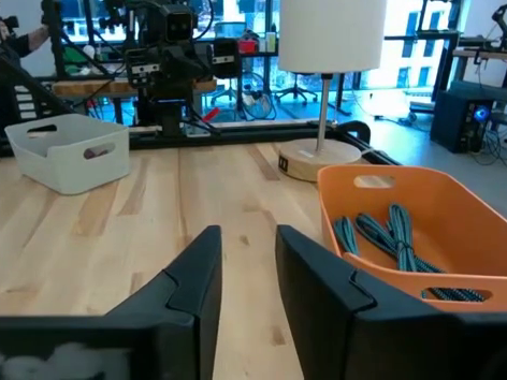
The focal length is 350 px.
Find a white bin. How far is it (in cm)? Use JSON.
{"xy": [54, 163], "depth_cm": 50.5}
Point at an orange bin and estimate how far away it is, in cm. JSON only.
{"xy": [493, 261], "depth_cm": 30.0}
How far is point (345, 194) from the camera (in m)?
0.421
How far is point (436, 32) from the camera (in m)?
3.682
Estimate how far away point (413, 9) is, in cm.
399.2
